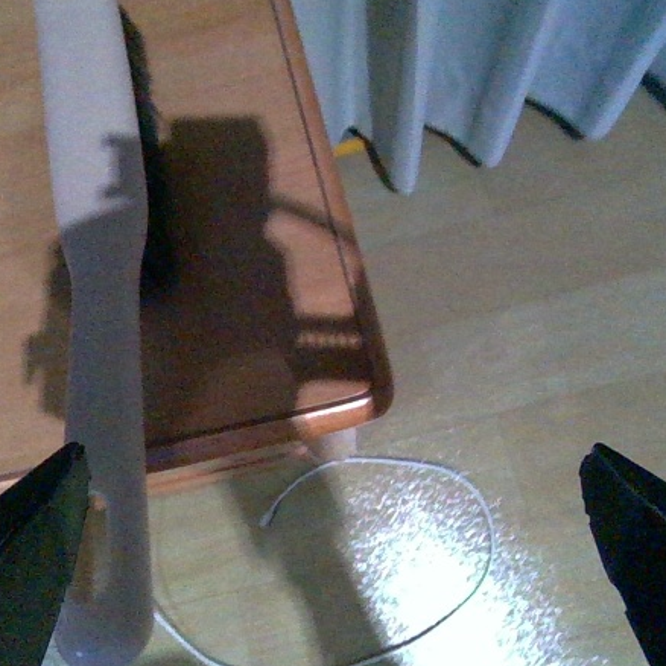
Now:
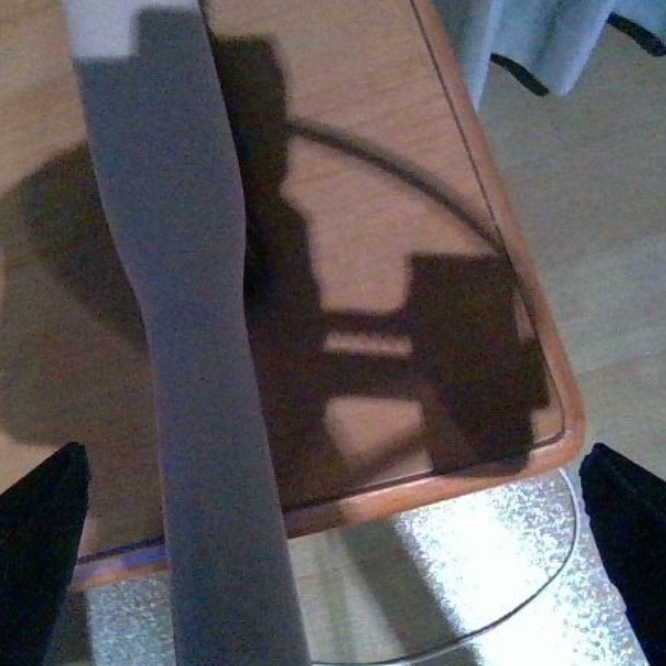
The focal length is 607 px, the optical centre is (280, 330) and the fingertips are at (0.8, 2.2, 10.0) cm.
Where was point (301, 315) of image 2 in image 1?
[194, 303]
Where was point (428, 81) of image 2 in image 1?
[301, 142]
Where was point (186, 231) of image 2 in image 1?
[103, 234]
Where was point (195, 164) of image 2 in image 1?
[115, 192]
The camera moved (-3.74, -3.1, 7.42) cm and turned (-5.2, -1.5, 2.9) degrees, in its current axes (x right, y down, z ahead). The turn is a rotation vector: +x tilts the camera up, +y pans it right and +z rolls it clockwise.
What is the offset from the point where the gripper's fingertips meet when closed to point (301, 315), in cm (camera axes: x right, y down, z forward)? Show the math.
Same point in image 1: (194, 303)
Lens distortion: small
Without the rotation = (194, 303) rotated by (5.2, 1.5, -2.9) degrees = (207, 252)
Disparity in x = 207 - 301 = -94 px
Pixels from centre = 207 - 280 = -73 px
Depth = (focal length · move right - pixels from centre · move ahead) / disparity = (607 · (-3.74) - (-73) · 7.42) / (-94) = (-2270.18 - (-541.66)) / (-94) = -1728.52 / (-94) = 18.4 cm
Right of the camera = (x - centre x) · depth / focal length = (301 - 280) · 18.4 / 607 = 0.6 cm
Down from the camera = (y - centre y) · depth / focal length = (315 - 330) · 18.4 / 607 = -0.5 cm
From the fingertips = (right, down, depth) - fingertips = (0.6, -0.5, 18.4) - (0.8, 2.2, 10.0) = (-0.2, -2.7, 8.4) cm
Would closing now pinch that exact spot? no
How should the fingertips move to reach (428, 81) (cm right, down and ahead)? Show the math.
Same point in image 1: (301, 142)
Lens distortion: small
Without the rotation = (301, 142) rotated by (5.2, 1.5, -2.9) degrees = (307, 78)
Disparity in x = 307 - 428 = -121 px
Pixels from centre = 307 - 280 = 27 px
Depth = (focal length · move right - pixels from centre · move ahead) / disparity = (607 · (-3.74) - 27 · 7.42) / (-121) = (-2270.18 - 200.34) / (-121) = -2470.52 / (-121) = 20.4 cm
Right of the camera = (x - centre x) · depth / focal length = (428 - 280) · 20.4 / 607 = 5.0 cm
Down from the camera = (y - centre y) · depth / focal length = (81 - 330) · 20.4 / 607 = -8.4 cm
From the fingertips = (right, down, depth) - fingertips = (5.0, -8.4, 20.4) - (0.8, 2.2, 10.0) = (4.2, -10.6, 10.4) cm
Would closing now pinch that exact spot? no
